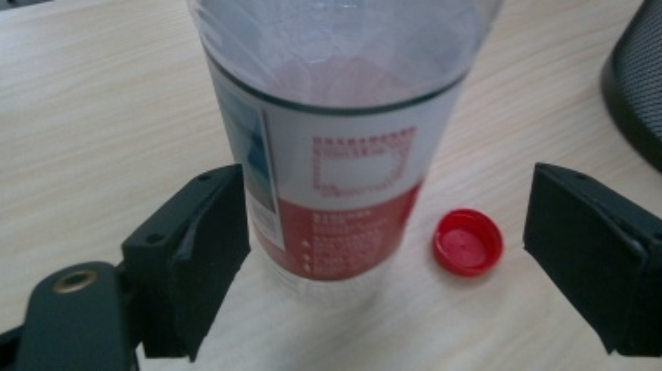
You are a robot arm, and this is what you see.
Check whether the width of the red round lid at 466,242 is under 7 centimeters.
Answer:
Yep.
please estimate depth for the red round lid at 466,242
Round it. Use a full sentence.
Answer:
From the viewpoint of this photo, the red round lid at 466,242 is 19 centimeters away.
